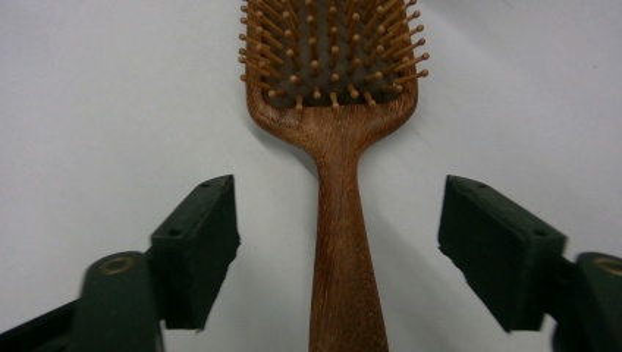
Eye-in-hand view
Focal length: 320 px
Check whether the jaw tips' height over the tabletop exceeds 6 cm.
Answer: No
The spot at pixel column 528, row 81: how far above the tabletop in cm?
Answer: 0.0 cm
